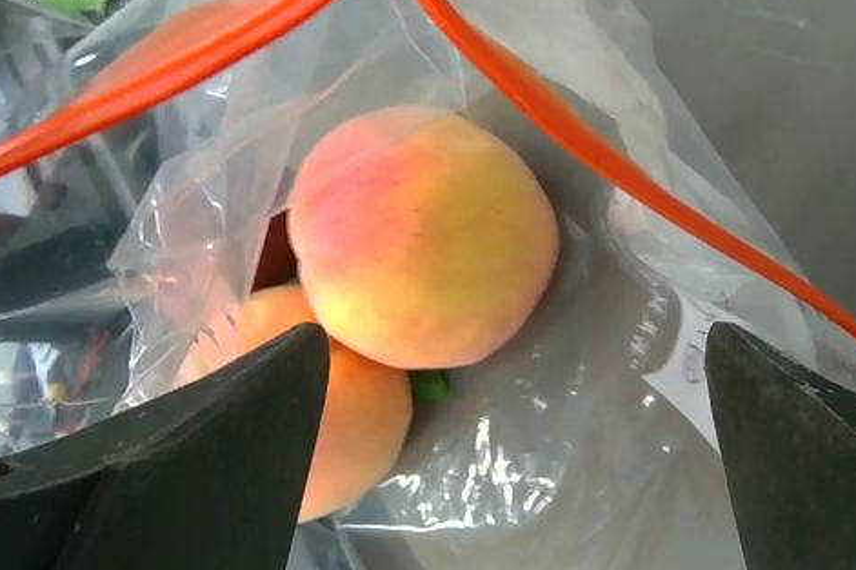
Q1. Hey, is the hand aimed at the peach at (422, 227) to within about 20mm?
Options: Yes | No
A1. No

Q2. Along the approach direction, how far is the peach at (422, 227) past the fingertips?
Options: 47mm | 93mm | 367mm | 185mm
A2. 47mm

